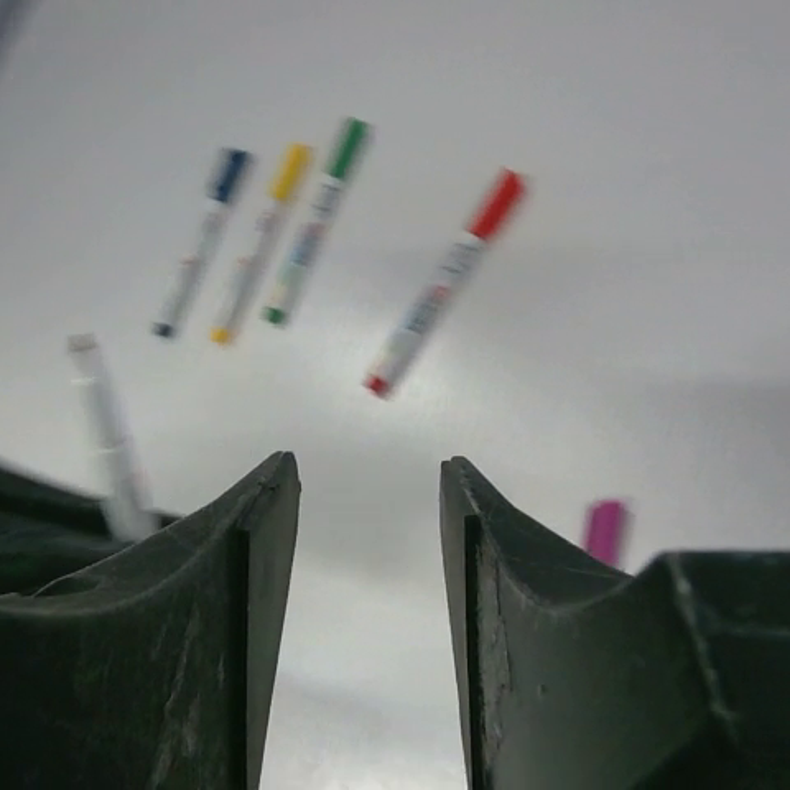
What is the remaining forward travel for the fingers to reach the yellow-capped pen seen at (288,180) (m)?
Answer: approximately 0.293 m
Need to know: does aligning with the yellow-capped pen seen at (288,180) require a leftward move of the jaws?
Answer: yes
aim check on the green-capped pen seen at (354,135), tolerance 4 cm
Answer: no
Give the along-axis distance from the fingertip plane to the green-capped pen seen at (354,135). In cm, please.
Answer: approximately 30.8 cm
